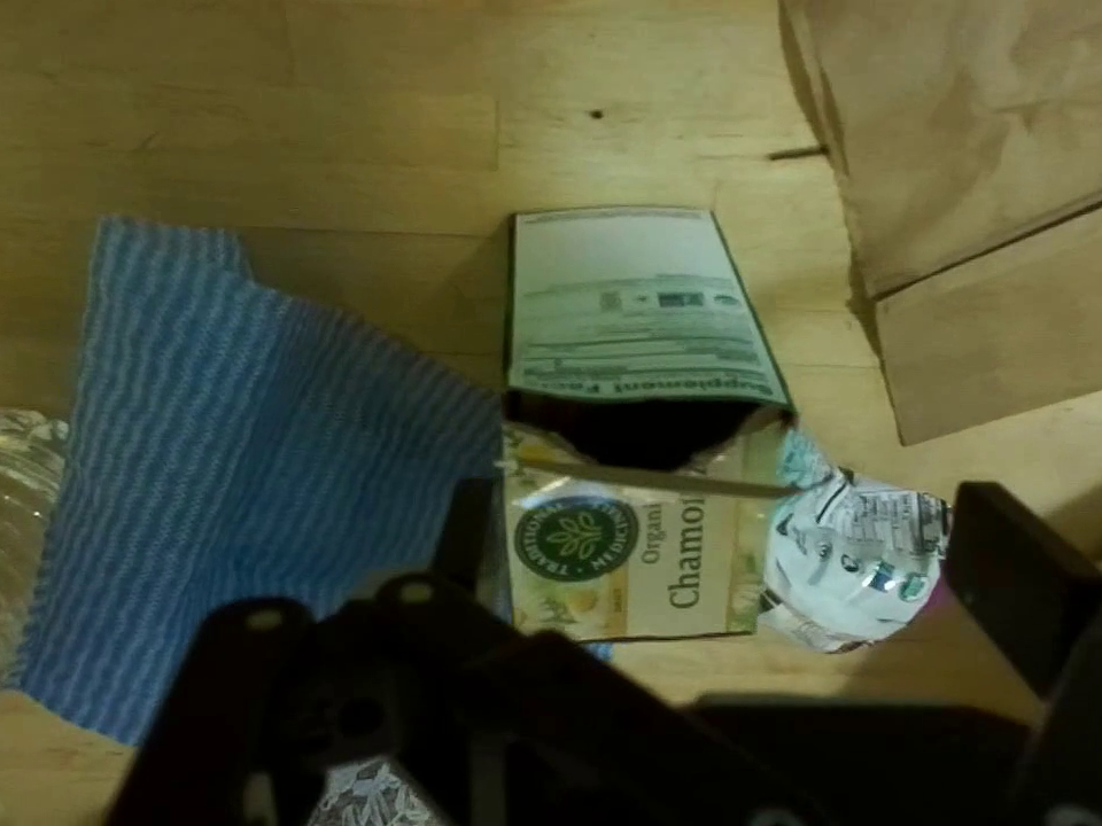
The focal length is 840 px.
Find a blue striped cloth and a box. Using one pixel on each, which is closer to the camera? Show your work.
Blue striped cloth: pixel (277, 437), depth ≈ 30.0 cm
Box: pixel (650, 411), depth ≈ 19.2 cm
Compare the depths: 19.2 < 30.0
Closer to the camera: box
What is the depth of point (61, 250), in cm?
28.1
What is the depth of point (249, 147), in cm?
26.2
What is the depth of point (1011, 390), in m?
0.323
